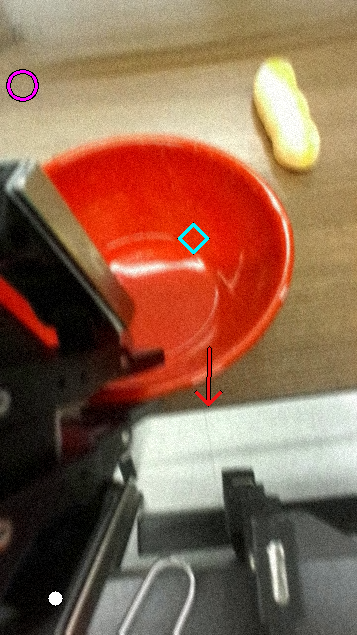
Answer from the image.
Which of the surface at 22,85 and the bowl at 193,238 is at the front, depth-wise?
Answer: Closer: the bowl at 193,238
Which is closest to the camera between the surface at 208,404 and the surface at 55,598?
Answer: The nearer one is the surface at 55,598.
